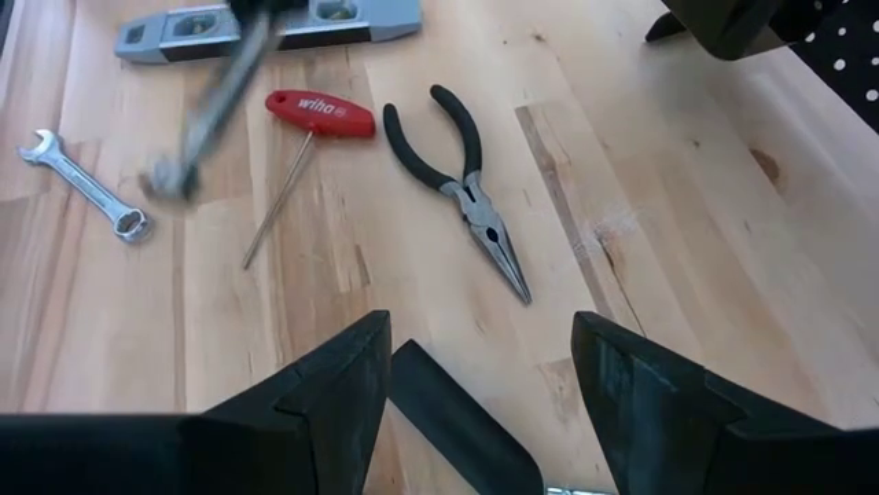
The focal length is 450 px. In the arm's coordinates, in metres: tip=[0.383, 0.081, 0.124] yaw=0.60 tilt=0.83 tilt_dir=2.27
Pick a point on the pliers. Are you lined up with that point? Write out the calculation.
Pliers: at (467, 186)
Where the gripper would land if lowered straight down: (490, 401)
Gap right in the image ≈ -0.009 m
Gap up in the image ≈ 0.120 m
Image right, in the arm's axes = (cos(yaw), sin(yaw)) = (cos(0.60), sin(0.60)) = (0.825, 0.565)
Image up, in the arm's axes = (-sin(yaw), cos(yaw)) = (-0.565, 0.825)
Move = gap right × image right + gap up × image up = -0.009 × (0.825, 0.565) + 0.120 × (-0.565, 0.825) = (-0.075, 0.094) m
New position = tip + move = (0.383, 0.081) + (-0.075, 0.094) = (0.308, 0.175) m
Distance to move = √((-0.075)² + 0.094²) = 0.120 m
Lined up (within 0.02 m)? 0.120 ≥ 0.02, so no
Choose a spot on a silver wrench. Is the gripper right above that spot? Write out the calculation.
Silver wrench: at (83, 186)
Where the gripper would land if lowered straight down: (490, 401)
Gap right in the image ≈ -0.255 m
Gap up in the image ≈ 0.130 m
Image right, in the arm's axes = (cos(yaw), sin(yaw)) = (cos(0.60), sin(0.60)) = (0.825, 0.565)
Image up, in the arm's axes = (-sin(yaw), cos(yaw)) = (-0.565, 0.825)
Move = gap right × image right + gap up × image up = -0.255 × (0.825, 0.565) + 0.130 × (-0.565, 0.825) = (-0.284, -0.037) m
New position = tip + move = (0.383, 0.081) + (-0.284, -0.037) = (0.099, 0.044) m
Distance to move = √((-0.284)² + (-0.037)²) = 0.286 m
Lined up (within 0.02 m)? 0.286 ≥ 0.02, so no
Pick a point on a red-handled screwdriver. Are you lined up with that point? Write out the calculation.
Red-handled screwdriver: at (319, 113)
Where the gripper would land if lowered straight down: (490, 401)
Gap right in the image ≈ -0.103 m
Gap up in the image ≈ 0.176 m
Image right, in the arm's axes = (cos(yaw), sin(yaw)) = (cos(0.60), sin(0.60)) = (0.825, 0.565)
Image up, in the arm's axes = (-sin(yaw), cos(yaw)) = (-0.565, 0.825)
Move = gap right × image right + gap up × image up = -0.103 × (0.825, 0.565) + 0.176 × (-0.565, 0.825) = (-0.184, 0.087) m
New position = tip + move = (0.383, 0.081) + (-0.184, 0.087) = (0.199, 0.168) m
Distance to move = √((-0.184)² + 0.087²) = 0.204 m
Lined up (within 0.02 m)? 0.204 ≥ 0.02, so no
